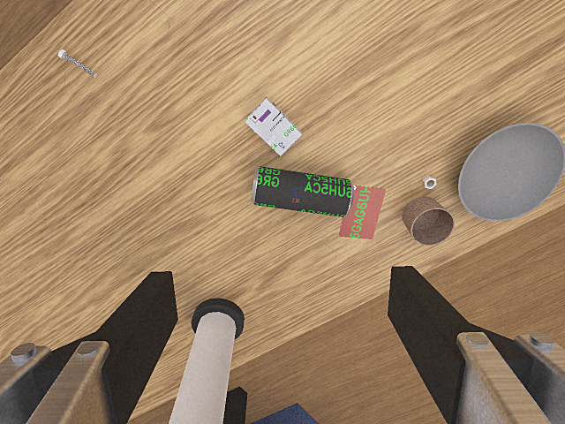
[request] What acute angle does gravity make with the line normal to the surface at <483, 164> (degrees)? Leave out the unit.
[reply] 0
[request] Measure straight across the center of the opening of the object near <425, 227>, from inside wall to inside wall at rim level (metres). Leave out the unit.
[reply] 0.06
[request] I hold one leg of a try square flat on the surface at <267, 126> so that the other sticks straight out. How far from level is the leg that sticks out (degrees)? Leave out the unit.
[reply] 90
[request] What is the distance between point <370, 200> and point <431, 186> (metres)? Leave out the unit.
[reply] 0.09
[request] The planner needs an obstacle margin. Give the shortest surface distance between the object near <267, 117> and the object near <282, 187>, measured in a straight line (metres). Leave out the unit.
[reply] 0.02
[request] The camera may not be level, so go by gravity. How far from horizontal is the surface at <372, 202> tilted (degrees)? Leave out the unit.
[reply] 0
